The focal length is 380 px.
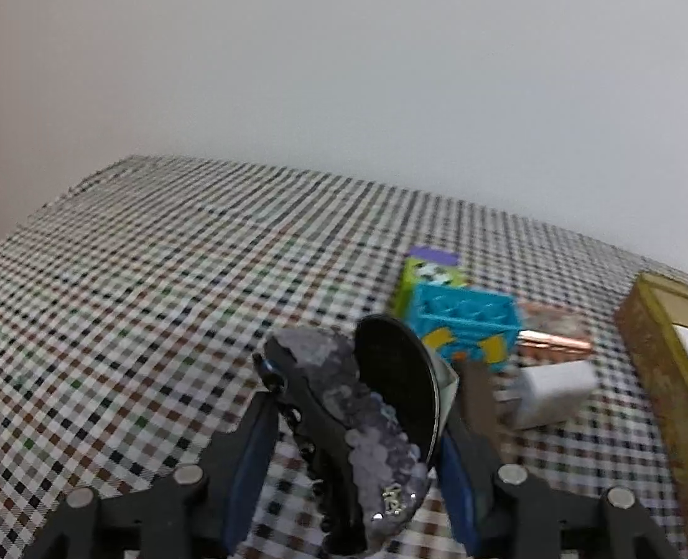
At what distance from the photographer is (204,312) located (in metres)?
0.236

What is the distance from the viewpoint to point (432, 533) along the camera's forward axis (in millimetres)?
135

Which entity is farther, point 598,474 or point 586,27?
point 586,27

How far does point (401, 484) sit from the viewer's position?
0.082 m

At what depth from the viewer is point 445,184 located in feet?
1.396

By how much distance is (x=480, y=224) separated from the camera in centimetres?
38.3

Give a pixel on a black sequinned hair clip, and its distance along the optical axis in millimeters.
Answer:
(354,428), 91 millimeters

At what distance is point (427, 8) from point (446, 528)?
1.397 ft

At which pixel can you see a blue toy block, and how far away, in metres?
(464,328), 0.194 metres

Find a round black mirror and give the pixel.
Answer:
(398, 378)

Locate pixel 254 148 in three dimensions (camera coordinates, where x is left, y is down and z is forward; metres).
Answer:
(0.110, -0.162, 0.450)

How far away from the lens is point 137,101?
1.436 feet

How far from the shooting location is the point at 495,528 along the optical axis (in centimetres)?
6.3

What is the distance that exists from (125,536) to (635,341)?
32.7 cm

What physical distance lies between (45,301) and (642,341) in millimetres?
452

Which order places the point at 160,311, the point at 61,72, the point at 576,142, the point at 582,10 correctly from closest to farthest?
the point at 160,311 < the point at 582,10 < the point at 576,142 < the point at 61,72

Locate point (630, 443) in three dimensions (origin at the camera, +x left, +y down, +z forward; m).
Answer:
(-0.178, 0.099, 0.174)

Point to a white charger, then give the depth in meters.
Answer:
(553, 390), 0.164 meters

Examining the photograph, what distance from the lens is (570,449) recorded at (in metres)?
0.173

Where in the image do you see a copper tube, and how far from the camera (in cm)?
(553, 341), 22.3 cm

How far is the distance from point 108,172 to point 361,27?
0.356 m

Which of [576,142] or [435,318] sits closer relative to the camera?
[435,318]

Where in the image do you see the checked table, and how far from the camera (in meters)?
[112,316], 0.222 meters
